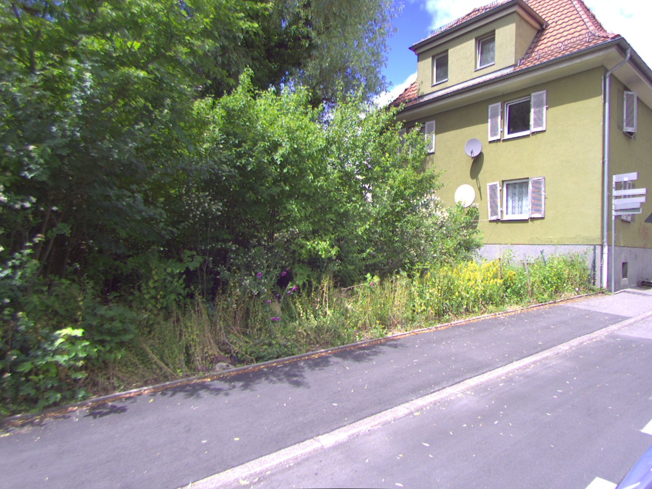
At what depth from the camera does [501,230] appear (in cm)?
1400

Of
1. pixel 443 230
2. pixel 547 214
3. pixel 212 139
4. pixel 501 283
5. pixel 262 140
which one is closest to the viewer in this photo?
pixel 262 140

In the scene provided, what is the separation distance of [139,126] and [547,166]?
12.6 m

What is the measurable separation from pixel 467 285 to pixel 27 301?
698 cm

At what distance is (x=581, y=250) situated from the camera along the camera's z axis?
11.7 metres

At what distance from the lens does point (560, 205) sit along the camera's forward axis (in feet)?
40.8

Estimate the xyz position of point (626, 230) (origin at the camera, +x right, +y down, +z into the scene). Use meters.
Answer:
(9.78, -0.43, 12.77)

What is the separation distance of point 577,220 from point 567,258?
1.38 m

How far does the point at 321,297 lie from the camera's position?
6.28 m

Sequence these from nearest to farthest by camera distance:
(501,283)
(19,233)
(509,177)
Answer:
(19,233)
(501,283)
(509,177)

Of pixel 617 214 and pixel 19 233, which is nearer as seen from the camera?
pixel 19 233

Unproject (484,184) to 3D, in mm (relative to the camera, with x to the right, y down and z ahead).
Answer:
(5790, -2119, 14535)

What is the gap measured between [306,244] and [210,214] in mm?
1452

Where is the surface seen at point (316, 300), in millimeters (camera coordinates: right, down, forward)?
(-149, 841, 6354)

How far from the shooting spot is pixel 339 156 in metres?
6.93

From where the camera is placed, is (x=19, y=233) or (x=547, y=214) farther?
(x=547, y=214)

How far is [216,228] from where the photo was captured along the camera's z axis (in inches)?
263

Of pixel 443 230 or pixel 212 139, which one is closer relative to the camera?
pixel 212 139

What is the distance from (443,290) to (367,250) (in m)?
1.65

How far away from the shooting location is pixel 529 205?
13534mm

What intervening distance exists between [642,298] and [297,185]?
1016 centimetres

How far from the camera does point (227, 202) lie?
6.64 meters

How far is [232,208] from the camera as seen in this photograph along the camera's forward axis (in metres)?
6.43
